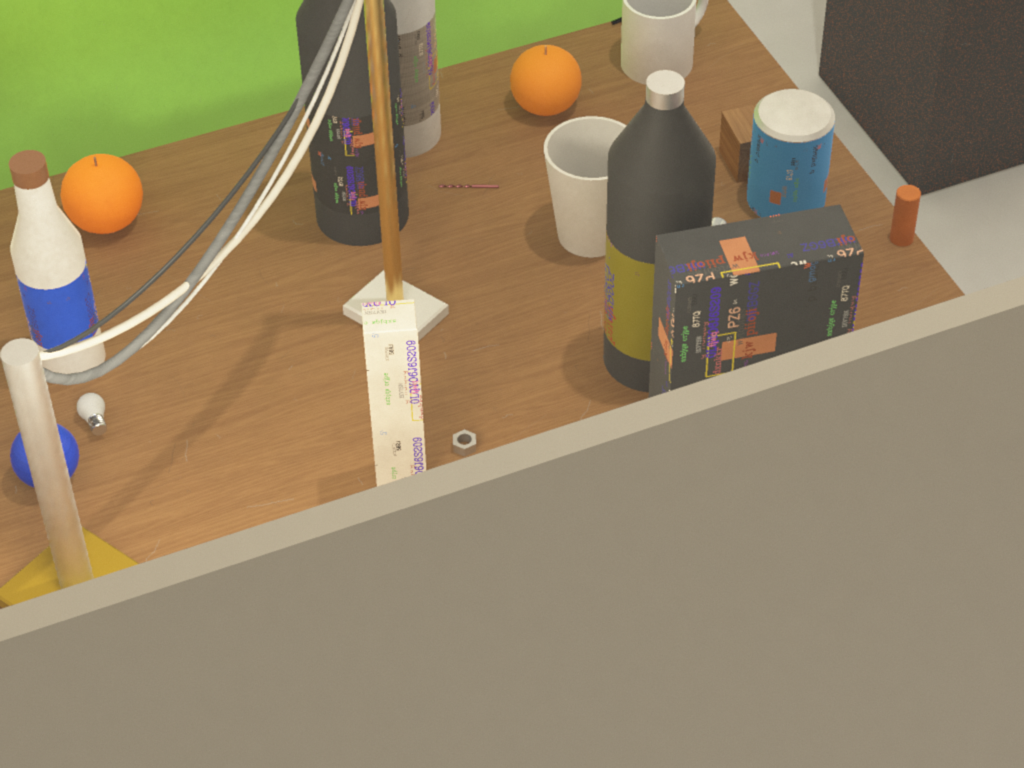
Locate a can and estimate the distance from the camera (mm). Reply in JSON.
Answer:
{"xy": [790, 153], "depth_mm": 2033}

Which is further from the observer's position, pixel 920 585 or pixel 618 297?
pixel 618 297

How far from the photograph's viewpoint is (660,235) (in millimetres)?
1765

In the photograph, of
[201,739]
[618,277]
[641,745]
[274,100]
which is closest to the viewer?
[201,739]

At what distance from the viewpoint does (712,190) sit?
1.824 metres

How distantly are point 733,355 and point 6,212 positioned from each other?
0.749 meters

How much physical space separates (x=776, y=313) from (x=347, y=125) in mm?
446

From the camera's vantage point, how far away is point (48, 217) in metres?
1.857

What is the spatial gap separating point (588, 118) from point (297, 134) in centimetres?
37.2

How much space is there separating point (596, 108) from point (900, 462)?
3.107 ft

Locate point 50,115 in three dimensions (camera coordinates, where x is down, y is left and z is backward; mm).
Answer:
(-267, 459, -2228)

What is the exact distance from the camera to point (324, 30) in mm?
1919

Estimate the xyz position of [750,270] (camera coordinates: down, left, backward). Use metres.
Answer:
(-0.088, -0.185, -1.737)

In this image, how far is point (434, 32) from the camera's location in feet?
6.889

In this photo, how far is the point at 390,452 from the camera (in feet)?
6.057

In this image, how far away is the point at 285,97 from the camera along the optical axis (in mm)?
2332

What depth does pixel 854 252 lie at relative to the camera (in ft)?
5.738

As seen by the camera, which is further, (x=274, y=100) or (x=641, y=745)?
(x=274, y=100)

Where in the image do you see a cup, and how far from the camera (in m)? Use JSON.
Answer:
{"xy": [581, 181], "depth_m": 1.993}
